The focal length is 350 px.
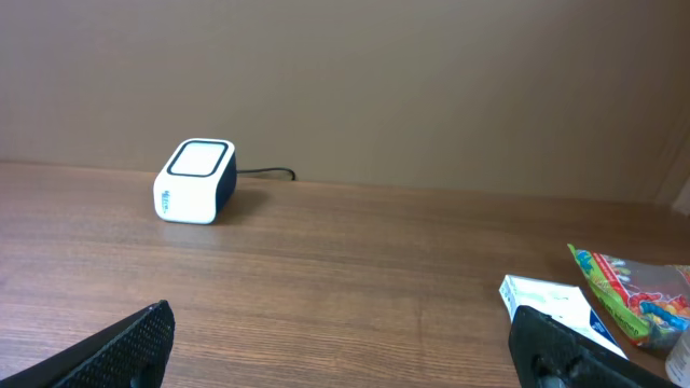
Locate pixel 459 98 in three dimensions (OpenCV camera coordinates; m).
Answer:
(0.191, -0.153, 0.566)

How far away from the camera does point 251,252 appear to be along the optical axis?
43.9 centimetres

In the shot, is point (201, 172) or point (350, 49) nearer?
point (201, 172)

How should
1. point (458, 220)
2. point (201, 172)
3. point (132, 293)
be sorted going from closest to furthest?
point (132, 293) < point (201, 172) < point (458, 220)

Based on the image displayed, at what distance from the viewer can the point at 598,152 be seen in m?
0.59

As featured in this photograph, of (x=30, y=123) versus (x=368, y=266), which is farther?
(x=30, y=123)

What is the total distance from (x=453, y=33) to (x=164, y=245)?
0.51 m

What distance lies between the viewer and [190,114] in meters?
0.61

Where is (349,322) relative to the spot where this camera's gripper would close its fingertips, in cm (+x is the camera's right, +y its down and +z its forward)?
(0.8, 9.2, 24.7)

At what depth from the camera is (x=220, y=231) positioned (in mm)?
482

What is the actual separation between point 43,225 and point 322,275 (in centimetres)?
39.7

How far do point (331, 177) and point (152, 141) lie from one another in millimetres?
333

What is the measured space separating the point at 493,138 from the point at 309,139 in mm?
313

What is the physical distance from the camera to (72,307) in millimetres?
344

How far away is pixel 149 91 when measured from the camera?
0.59 meters

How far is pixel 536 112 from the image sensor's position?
0.57 m

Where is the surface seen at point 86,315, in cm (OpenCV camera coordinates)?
(-24.6, 11.8, 33.4)

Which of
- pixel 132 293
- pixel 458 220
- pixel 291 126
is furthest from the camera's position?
pixel 291 126

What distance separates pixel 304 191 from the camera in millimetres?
608

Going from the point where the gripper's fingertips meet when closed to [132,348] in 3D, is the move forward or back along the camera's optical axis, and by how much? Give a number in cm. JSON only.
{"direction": "back", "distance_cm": 1.9}

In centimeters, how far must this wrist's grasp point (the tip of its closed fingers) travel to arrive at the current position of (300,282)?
30.8

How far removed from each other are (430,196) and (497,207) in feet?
0.36

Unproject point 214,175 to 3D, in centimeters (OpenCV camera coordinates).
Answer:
(-18.0, -2.5, 49.3)

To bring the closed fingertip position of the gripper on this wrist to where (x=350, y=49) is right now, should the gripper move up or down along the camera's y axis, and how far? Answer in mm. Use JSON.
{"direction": "up", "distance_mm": 259}

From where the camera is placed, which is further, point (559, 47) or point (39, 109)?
point (39, 109)

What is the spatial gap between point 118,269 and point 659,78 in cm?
80.1

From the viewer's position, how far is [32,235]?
45.3 centimetres
